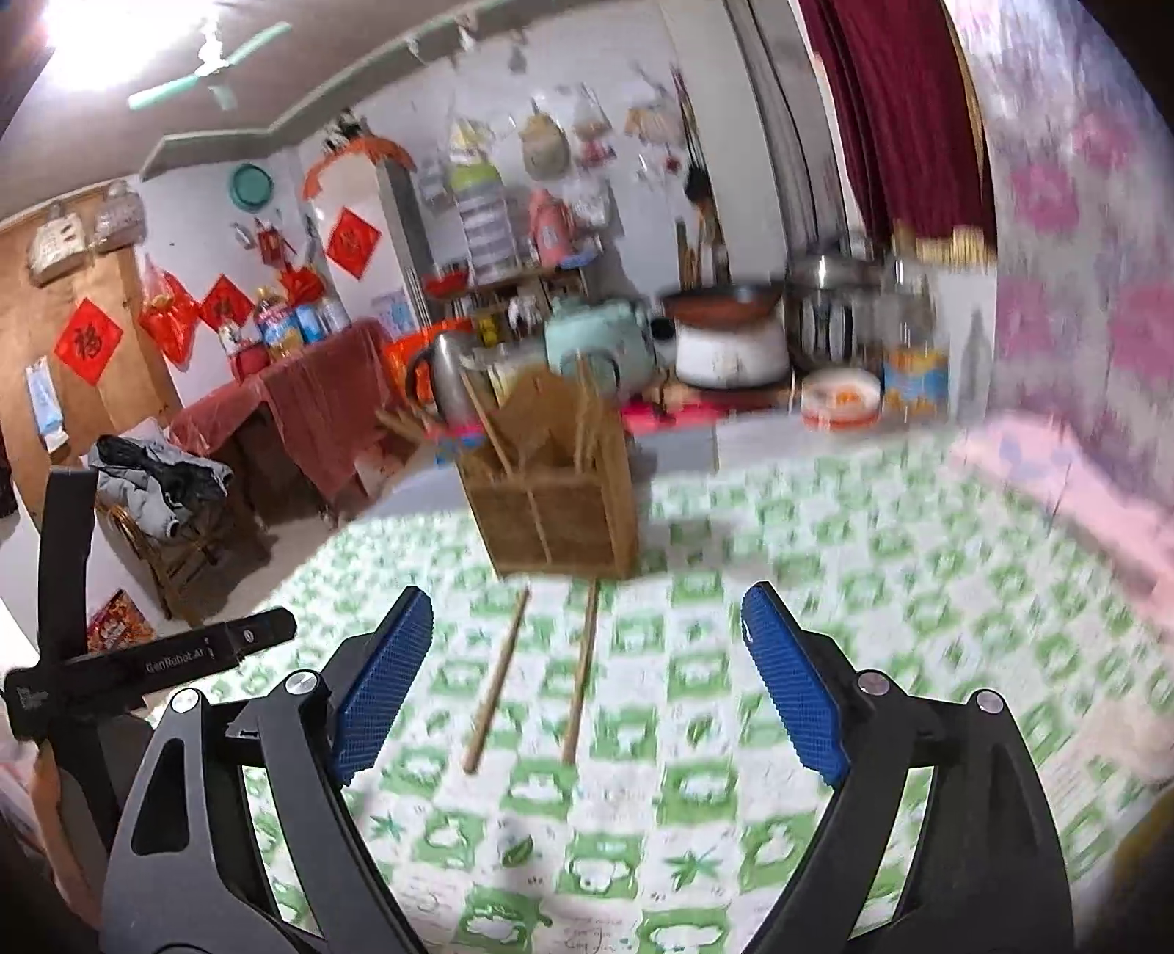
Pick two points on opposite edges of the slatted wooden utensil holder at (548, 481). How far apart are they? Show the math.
Real size ≈ 19.4 cm
Opposite edges: (529, 369), (559, 573)
Size in the image = √((559 − 529)² + (573 − 369)²) = 206 px
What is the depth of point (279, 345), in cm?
143.9
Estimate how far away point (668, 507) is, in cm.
50.5
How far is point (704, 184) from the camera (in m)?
1.804
